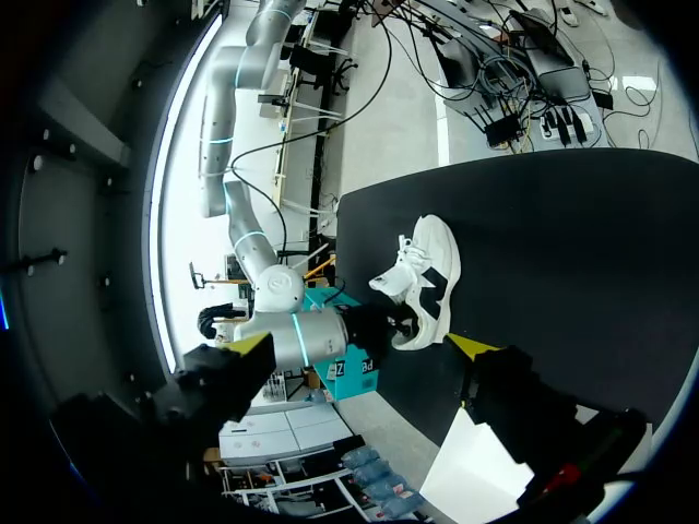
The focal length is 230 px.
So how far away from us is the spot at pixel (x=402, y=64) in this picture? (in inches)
about 64.2 in
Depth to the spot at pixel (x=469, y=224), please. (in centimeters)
about 41.8 cm
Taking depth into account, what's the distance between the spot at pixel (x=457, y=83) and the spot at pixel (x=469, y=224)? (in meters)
about 0.902 m
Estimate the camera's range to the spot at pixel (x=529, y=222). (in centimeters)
about 30.3 cm
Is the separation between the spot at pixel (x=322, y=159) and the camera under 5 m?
yes
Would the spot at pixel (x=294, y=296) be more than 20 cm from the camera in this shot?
yes
